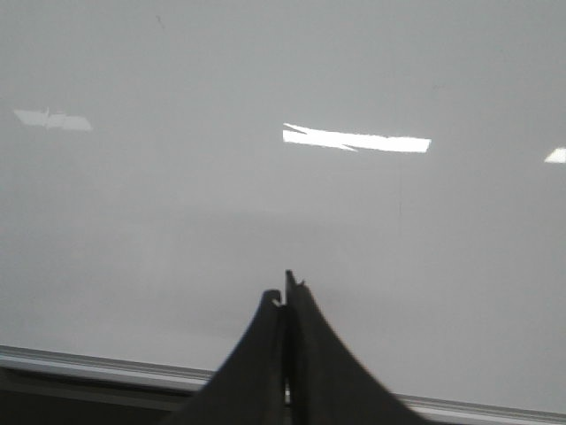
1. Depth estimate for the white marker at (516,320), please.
I don't see the white marker anywhere in the frame.
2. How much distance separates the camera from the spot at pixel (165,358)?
The camera is separated from the spot at pixel (165,358) by 37.3 cm.
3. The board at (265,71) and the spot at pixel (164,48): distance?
The board at (265,71) and the spot at pixel (164,48) are 8.4 cm apart.
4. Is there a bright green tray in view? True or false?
false
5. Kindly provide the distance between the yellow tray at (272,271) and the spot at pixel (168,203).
No yellow tray in view, so I can't say.
